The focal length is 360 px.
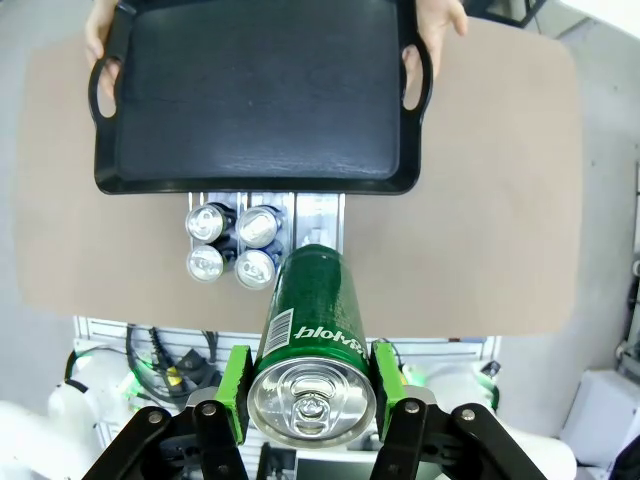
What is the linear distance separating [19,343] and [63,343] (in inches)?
16.07

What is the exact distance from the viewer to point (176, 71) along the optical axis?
39.0cm

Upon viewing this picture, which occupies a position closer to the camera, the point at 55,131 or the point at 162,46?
the point at 162,46

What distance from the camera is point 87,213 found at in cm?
59.1

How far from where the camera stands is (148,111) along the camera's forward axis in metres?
0.40

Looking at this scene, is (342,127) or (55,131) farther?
(55,131)

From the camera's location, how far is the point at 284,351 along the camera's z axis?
122 mm

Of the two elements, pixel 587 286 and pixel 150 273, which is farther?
pixel 587 286

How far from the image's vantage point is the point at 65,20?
131.0cm

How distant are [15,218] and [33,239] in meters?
0.08

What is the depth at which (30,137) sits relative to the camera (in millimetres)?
569

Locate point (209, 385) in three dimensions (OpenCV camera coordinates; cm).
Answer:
(-25.7, 30.5, 76.3)

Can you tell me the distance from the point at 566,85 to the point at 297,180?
0.58 meters

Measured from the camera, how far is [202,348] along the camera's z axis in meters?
0.77

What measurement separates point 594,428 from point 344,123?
6.770 feet

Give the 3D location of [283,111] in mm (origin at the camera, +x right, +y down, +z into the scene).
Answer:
(-45, -161, 398)

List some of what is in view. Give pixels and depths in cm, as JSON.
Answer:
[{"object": "tray", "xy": [261, 90], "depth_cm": 39.4}, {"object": "can", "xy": [312, 319], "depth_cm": 14.2}]

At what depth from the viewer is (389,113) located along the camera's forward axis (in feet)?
1.31
